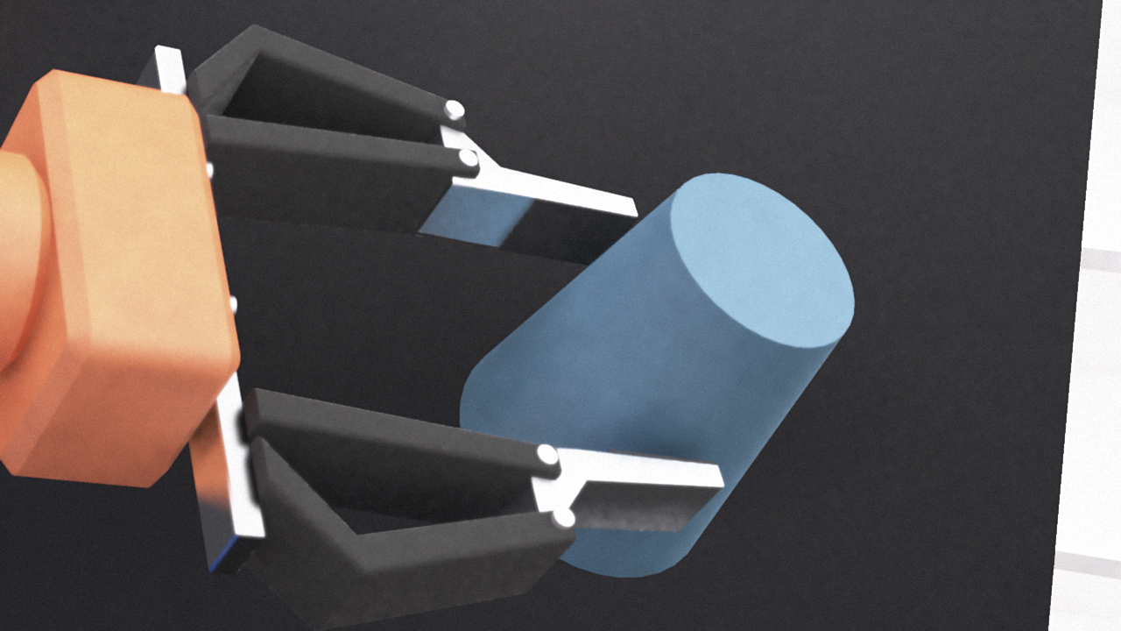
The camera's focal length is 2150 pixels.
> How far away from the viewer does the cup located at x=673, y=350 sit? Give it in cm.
Approx. 46.3 cm.
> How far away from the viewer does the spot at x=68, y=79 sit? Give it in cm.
Approx. 42.1 cm.
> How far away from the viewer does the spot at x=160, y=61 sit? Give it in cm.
Approx. 46.2 cm.
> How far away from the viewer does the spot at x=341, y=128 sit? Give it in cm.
Approx. 49.2 cm.
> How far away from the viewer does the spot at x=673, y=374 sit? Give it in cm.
Approx. 46.5 cm.
